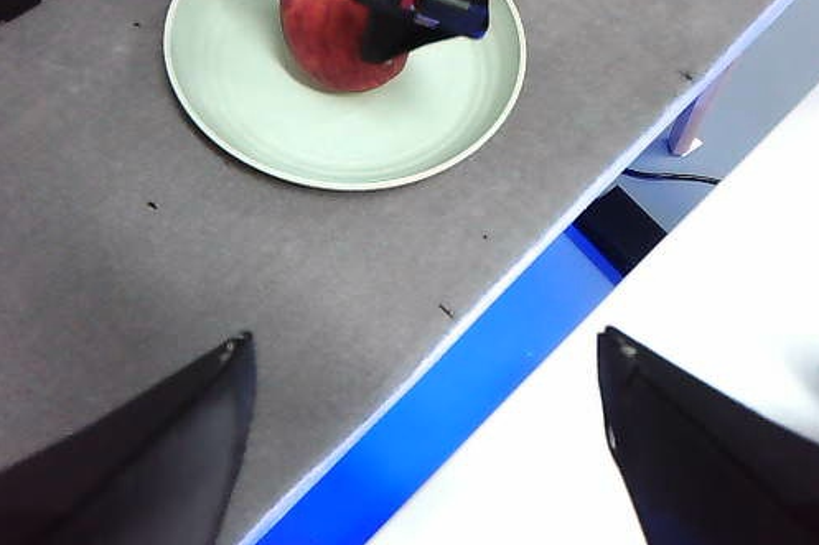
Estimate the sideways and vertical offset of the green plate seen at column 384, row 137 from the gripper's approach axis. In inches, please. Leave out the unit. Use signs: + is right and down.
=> (-0.9, 1.5)
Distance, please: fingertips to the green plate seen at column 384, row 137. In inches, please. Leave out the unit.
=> 11.3
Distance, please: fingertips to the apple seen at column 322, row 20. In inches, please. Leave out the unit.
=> 10.7
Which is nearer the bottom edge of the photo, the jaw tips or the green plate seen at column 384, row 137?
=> the jaw tips
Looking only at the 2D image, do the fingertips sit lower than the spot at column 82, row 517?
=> no
